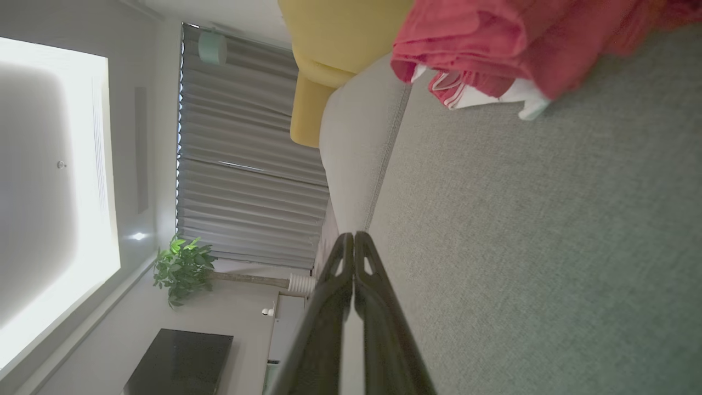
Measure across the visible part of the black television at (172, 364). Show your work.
Actual size ≈ 69.2 cm
Opposite edges: (140, 361), (223, 369)
Apparent size = √((223 − 140)² + (369 − 361)²) = 83 px
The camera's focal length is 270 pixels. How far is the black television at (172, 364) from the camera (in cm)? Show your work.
Distance from the camera = focal length × actual size ÷ apparent size = 270 × 69.2 ÷ 83 = 225.1 cm
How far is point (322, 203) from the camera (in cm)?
391.4
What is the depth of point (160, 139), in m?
3.292
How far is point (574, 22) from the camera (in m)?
0.082
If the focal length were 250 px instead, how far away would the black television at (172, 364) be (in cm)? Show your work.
Distance from the camera = focal length × actual size ÷ apparent size = 250 × 69.2 ÷ 83 = 208.4 cm
